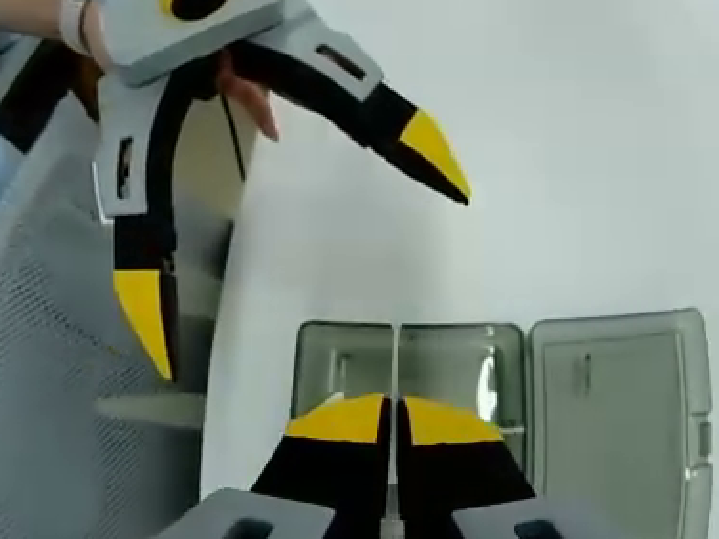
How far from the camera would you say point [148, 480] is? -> about 26.2 cm
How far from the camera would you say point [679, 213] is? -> about 22.9 cm
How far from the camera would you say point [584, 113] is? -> about 27.4 cm
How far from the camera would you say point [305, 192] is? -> about 29.8 cm
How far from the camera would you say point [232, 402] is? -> about 25.1 cm
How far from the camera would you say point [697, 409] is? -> about 16.2 cm
